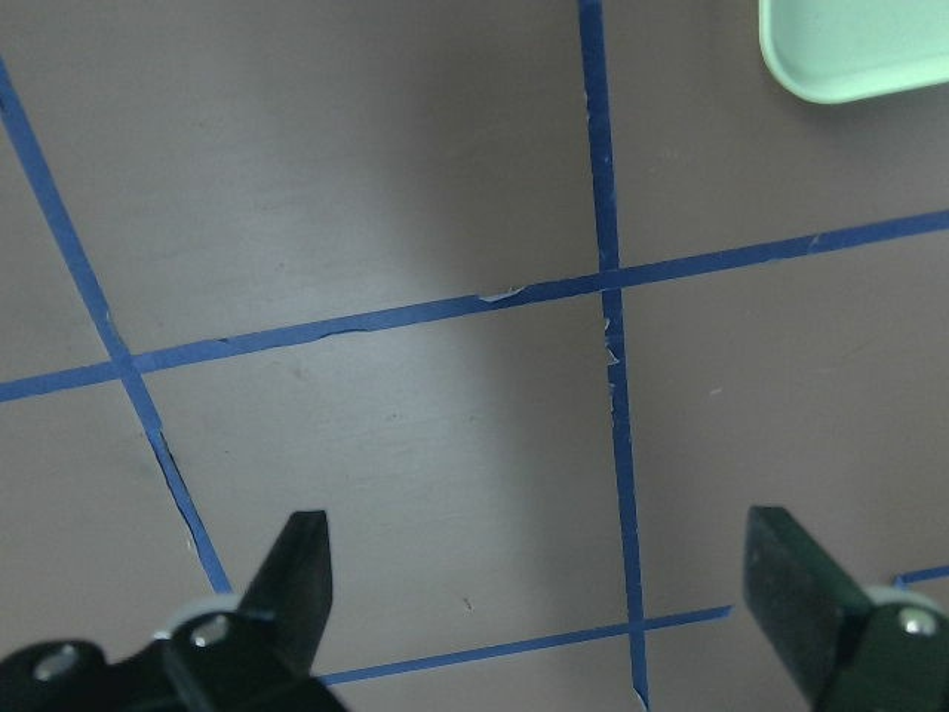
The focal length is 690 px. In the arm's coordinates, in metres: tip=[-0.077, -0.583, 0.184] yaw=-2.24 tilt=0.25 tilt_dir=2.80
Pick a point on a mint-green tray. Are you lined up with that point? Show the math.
Mint-green tray: at (832, 51)
Going straight down, the gripper lands at: (486, 266)
Gap right in the image ≈ 0.151 m
Gap up in the image ≈ 0.091 m
Image right, in the arm's axes = (cos(yaw), sin(yaw)) = (cos(-2.24), sin(-2.24)) = (-0.620, -0.784)
Image up, in the arm's axes = (-sin(yaw), cos(yaw)) = (0.784, -0.620)
Move = gap right × image right + gap up × image up = 0.151 × (-0.620, -0.784) + 0.091 × (0.784, -0.620) = (-0.022, -0.175) m
New position = tip + move = (-0.077, -0.583) + (-0.022, -0.175) = (-0.099, -0.758) m
Distance to move = √((-0.022)² + (-0.175)²) = 0.176 m
Lined up (within 0.02 m)? 0.176 ≥ 0.02, so no
